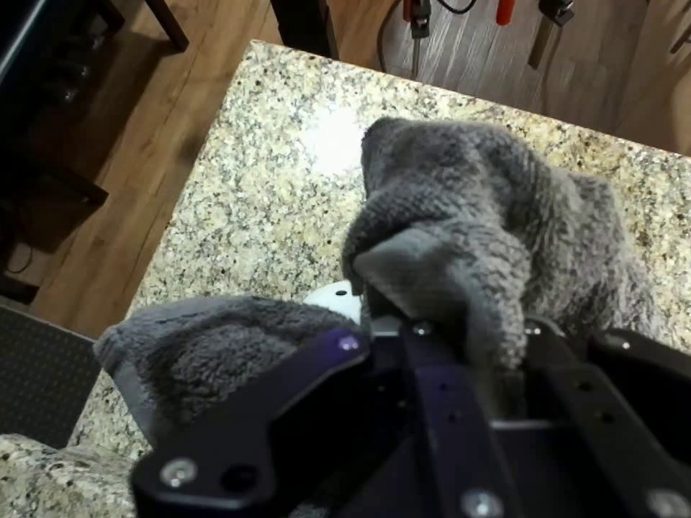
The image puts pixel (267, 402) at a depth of 0.10 m.
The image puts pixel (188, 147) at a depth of 1.55 m.
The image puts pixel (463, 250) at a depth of 0.13 m.
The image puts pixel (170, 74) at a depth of 1.61 m.
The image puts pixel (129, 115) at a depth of 1.59 m.
